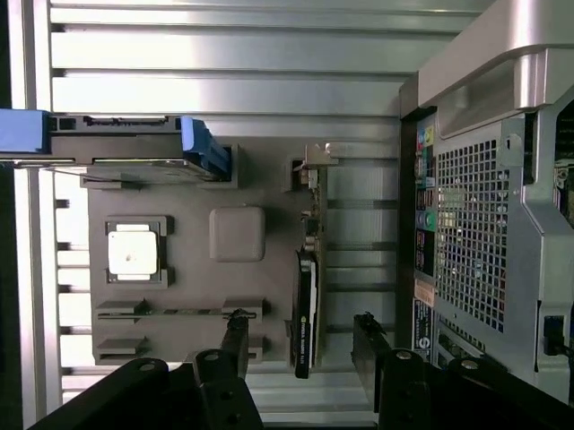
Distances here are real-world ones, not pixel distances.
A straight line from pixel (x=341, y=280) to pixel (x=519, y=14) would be 23.9 centimeters long.
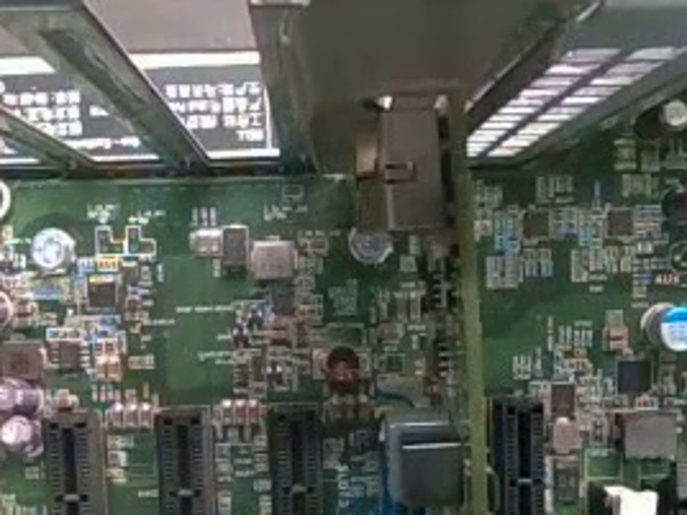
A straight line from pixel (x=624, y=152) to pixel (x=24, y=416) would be 12.0 centimeters long.
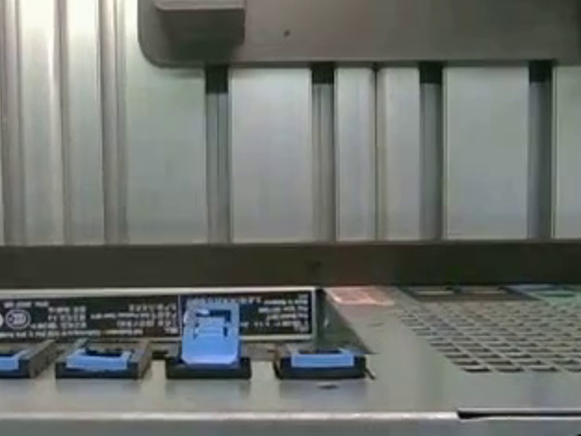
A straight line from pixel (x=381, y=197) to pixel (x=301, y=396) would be 16.8 centimeters long.
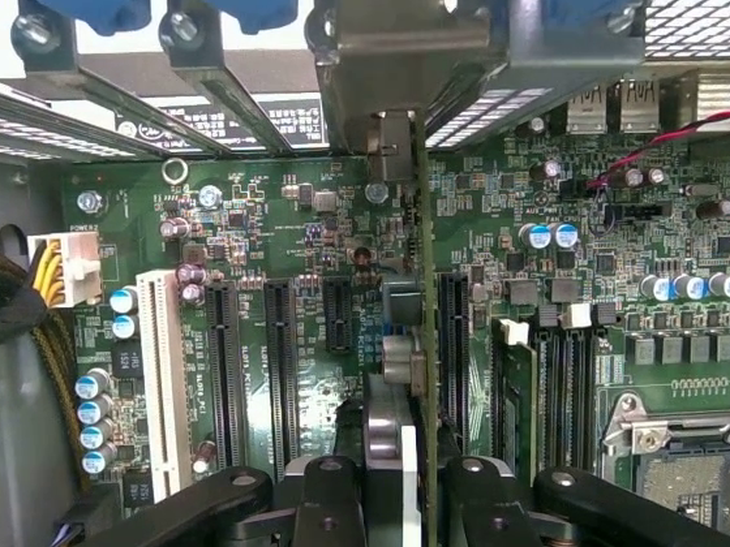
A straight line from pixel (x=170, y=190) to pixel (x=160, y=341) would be 5.2 centimeters long.
